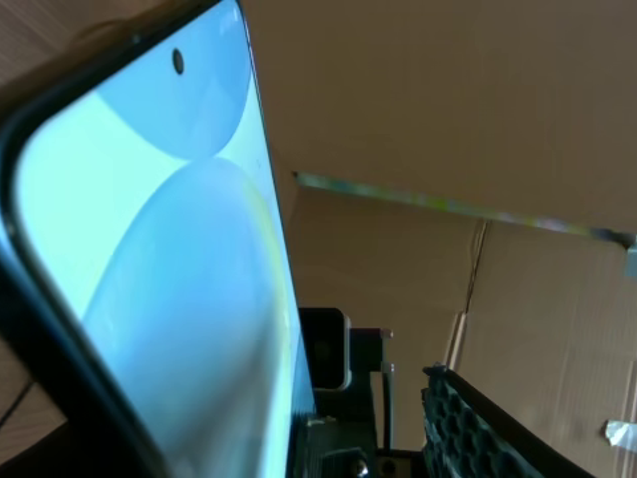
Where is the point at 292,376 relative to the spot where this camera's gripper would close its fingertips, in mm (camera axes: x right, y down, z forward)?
(1, 6, 32)

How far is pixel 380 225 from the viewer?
1.04 m

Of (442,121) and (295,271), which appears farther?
(295,271)

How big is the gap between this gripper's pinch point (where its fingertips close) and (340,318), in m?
0.14

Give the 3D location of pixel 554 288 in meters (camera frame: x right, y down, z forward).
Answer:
(0.478, 0.102, 0.917)

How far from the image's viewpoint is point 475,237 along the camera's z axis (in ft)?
3.23

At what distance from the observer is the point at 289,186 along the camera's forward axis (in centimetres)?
105.9

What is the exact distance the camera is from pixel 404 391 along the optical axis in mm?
921

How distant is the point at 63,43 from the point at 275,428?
0.49 meters

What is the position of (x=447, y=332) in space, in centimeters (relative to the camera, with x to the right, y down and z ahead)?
(27.1, 19.8, 93.6)

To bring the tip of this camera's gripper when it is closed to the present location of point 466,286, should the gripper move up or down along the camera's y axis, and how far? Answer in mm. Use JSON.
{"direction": "down", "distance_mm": 68}

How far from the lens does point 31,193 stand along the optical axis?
0.03 m

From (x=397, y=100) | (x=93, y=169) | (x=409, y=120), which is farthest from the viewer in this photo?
(x=409, y=120)

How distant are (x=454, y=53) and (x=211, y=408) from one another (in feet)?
1.80

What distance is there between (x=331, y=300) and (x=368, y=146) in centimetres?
38.1

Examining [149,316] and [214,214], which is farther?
[214,214]

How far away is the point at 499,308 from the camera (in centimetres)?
92.8

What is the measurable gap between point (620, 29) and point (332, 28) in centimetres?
29.6

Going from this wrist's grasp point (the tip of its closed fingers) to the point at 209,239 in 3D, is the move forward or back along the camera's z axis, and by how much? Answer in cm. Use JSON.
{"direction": "back", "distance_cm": 2.6}

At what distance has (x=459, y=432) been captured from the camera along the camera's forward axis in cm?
6.9

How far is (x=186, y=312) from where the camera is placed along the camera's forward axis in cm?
6.0

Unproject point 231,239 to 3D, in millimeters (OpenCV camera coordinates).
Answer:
(-16, 0, 79)

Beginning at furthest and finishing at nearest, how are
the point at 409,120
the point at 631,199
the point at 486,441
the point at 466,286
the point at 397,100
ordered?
the point at 466,286
the point at 631,199
the point at 409,120
the point at 397,100
the point at 486,441

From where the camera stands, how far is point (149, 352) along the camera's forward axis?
0.05 m

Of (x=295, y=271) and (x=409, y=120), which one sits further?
(x=295, y=271)

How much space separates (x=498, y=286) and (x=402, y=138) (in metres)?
0.41
